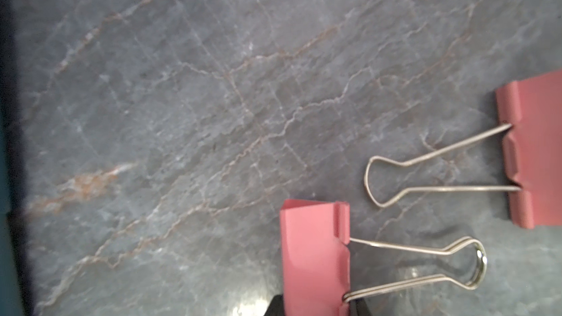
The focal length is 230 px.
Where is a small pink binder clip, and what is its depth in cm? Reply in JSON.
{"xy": [316, 236], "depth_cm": 8.5}
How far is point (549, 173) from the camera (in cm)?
7.8
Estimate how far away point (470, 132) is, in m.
0.090
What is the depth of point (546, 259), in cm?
9.2
